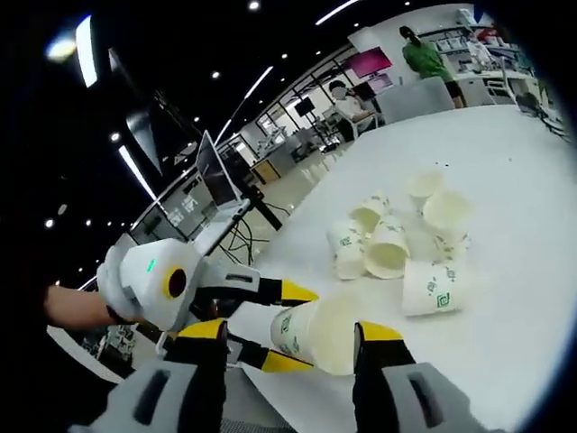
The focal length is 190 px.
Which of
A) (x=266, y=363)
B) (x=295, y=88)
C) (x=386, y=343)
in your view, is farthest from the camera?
(x=295, y=88)

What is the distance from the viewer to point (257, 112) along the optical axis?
4.91m

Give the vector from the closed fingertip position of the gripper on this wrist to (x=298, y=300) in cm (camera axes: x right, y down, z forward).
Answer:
(-0.2, 1.2, 5.1)

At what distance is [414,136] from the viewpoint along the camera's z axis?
0.54m

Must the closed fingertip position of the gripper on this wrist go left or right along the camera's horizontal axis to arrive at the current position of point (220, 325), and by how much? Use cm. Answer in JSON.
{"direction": "left", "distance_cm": 5.1}

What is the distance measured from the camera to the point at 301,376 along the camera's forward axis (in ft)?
0.71

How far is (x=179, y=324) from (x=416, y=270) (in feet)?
0.79

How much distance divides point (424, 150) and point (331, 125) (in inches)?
179.47

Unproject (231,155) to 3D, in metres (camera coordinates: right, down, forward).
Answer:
(-1.736, -2.294, 5.155)

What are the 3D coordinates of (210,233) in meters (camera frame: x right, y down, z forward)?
(-0.252, 0.003, 0.570)

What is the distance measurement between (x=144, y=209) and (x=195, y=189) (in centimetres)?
161.3

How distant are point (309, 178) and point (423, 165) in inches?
126.07

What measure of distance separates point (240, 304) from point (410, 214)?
0.45 meters

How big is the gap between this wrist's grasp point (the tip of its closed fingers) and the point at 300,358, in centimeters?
5.2

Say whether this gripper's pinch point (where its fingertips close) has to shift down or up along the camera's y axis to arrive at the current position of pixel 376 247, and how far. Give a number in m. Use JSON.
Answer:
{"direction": "up", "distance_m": 0.034}

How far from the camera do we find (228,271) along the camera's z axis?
0.604 ft

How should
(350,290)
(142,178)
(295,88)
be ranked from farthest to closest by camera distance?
(295,88)
(142,178)
(350,290)

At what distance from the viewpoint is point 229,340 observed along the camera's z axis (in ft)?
0.48

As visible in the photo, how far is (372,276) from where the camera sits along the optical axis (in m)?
0.28

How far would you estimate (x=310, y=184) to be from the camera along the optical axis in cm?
319.3

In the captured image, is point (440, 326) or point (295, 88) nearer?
point (440, 326)

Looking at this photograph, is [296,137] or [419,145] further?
[296,137]

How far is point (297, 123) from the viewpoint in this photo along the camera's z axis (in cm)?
487.5

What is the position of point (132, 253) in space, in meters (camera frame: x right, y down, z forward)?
(-0.127, 0.018, 0.115)

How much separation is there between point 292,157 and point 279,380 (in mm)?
5144

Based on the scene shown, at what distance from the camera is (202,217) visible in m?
5.05

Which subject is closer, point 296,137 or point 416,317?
point 416,317
